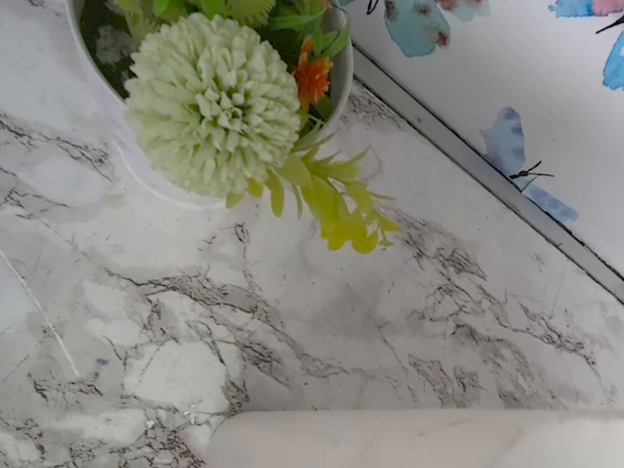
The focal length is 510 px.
Prompt: Next: depth of point (564, 292) minus depth of point (331, 353).
1. 1.7 centimetres
2. 5.2 centimetres
3. 9.1 centimetres
4. 3.0 centimetres
Response: 3. 9.1 centimetres

Prompt: What's the camera's distance to point (155, 314)?
1. 17.3 centimetres
2. 33.3 centimetres
Response: 2. 33.3 centimetres

Prompt: Distance of point (78, 284) from the lens?
1. 130.4 centimetres
2. 32.5 centimetres
3. 65.2 centimetres
Response: 2. 32.5 centimetres

Prompt: Estimate depth: point (88, 343).
1. 22.3 centimetres
2. 31.9 centimetres
Response: 2. 31.9 centimetres

